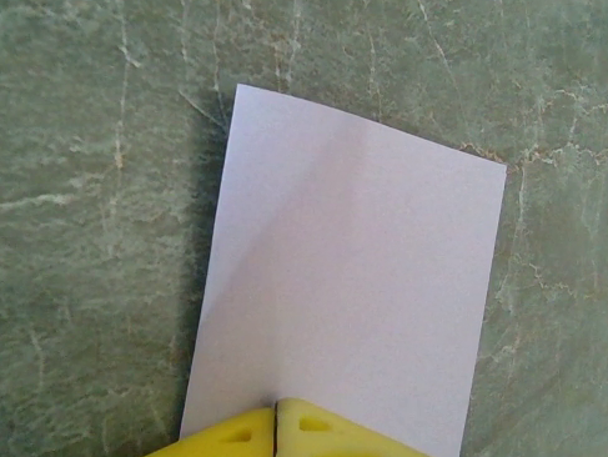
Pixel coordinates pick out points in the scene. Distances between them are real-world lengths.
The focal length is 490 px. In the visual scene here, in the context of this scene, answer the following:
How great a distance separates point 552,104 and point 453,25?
0.198 feet

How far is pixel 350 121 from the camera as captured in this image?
95 mm

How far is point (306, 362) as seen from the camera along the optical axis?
0.316 ft

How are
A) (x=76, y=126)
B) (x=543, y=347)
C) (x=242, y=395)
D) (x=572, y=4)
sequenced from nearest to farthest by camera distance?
1. (x=76, y=126)
2. (x=242, y=395)
3. (x=572, y=4)
4. (x=543, y=347)

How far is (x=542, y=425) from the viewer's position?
19.2cm

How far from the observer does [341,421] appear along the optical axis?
8.0 centimetres

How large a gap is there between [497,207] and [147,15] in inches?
4.29

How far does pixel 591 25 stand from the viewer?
6.73 inches

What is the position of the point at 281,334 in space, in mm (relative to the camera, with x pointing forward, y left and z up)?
(91, 4, -20)

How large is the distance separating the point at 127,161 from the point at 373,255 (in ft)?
0.186

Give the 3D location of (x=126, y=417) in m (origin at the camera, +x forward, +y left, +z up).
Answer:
(0.072, 0.027, -0.029)

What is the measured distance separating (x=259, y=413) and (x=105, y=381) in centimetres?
2.7

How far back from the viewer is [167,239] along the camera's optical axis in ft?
0.240

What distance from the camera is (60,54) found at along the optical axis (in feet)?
0.197

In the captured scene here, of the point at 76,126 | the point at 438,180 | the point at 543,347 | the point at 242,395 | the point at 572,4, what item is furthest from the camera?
the point at 543,347

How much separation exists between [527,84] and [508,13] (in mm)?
22

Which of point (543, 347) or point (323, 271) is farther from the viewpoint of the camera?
point (543, 347)

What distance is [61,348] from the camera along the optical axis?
0.211 ft

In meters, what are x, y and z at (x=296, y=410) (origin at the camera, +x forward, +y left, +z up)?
(0.084, 0.001, -0.032)

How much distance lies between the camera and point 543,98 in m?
0.153

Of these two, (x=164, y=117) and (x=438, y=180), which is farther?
(x=438, y=180)

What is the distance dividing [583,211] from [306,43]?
0.149 meters
